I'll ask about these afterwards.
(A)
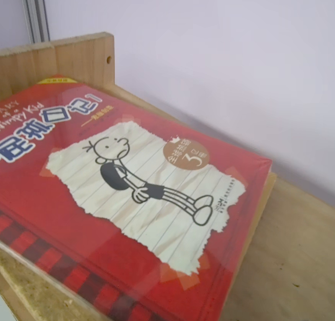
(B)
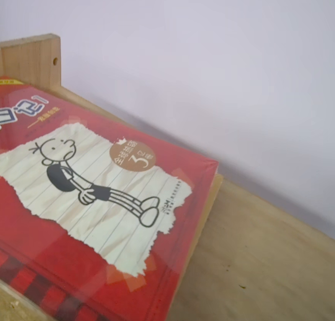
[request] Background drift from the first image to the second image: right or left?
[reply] left
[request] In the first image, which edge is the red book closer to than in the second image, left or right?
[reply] right
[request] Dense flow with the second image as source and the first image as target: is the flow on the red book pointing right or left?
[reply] right
